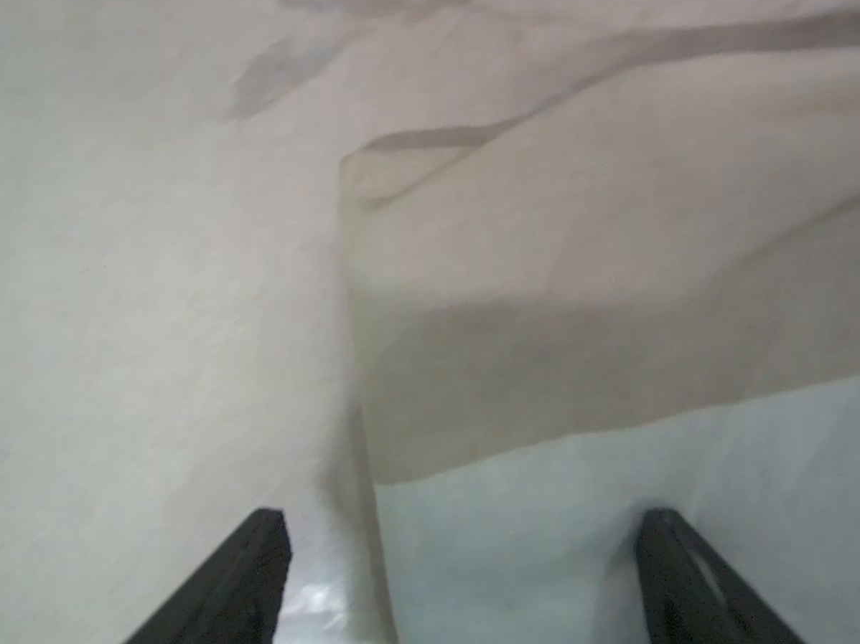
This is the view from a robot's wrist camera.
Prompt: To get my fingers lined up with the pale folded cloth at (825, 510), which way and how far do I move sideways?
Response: 7.2 cm to the right

